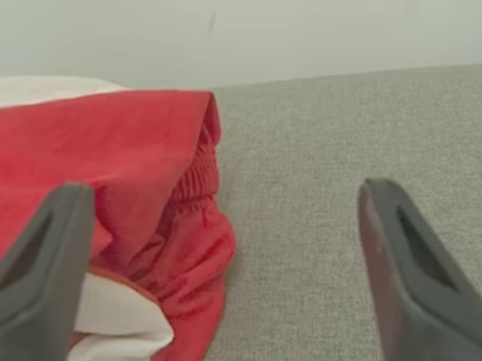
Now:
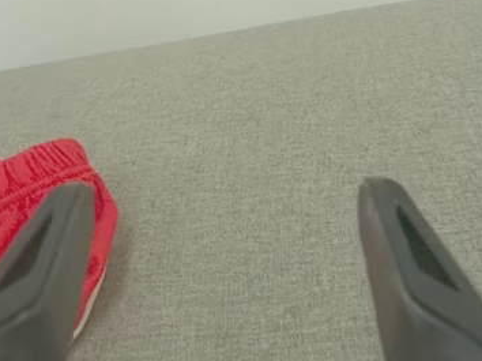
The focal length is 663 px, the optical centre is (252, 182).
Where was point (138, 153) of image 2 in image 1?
hidden
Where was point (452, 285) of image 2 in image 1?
on the gripper
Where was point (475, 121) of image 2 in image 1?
out of view
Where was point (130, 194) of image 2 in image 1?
hidden
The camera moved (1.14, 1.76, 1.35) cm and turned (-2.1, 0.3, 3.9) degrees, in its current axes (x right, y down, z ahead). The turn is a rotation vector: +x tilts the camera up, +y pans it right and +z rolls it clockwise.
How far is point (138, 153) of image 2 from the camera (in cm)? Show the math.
In image 1: hidden, so can't triangulate
Depth ≈ 31.6 cm
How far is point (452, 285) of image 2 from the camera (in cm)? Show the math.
In image 1: it moves with the camera, so can't triangulate
Depth ≈ 8.9 cm
